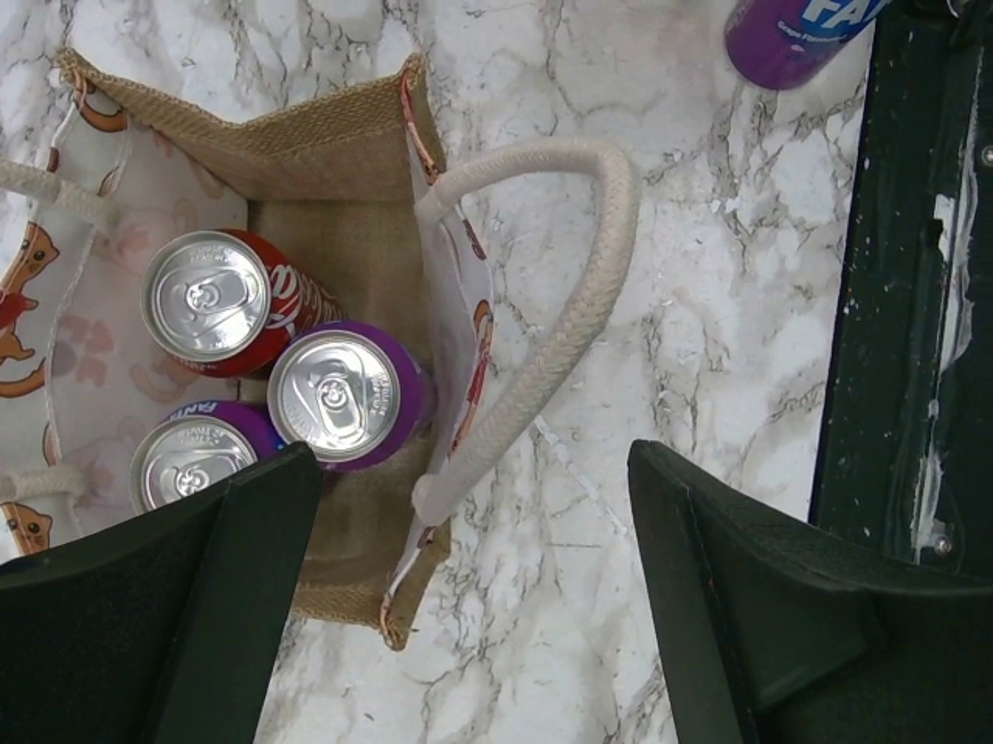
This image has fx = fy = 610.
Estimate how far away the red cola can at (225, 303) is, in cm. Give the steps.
True span ≈ 6.3 cm
Edge pixels: (161, 248), (281, 351)
Apparent span = √((281 − 161)² + (351 − 248)²) = 158 px
Depth = focal length × true span ÷ apparent span = 610 × 6.3 ÷ 158 = 24.3 cm
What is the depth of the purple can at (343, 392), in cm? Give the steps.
True span ≈ 6.0 cm
Edge pixels: (297, 340), (395, 450)
Apparent span = √((395 − 297)² + (450 − 340)²) = 147 px
Depth = focal length × true span ÷ apparent span = 610 × 6.0 ÷ 147 = 24.9 cm
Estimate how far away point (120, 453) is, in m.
0.27
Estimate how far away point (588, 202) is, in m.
0.37
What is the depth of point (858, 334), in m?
0.37
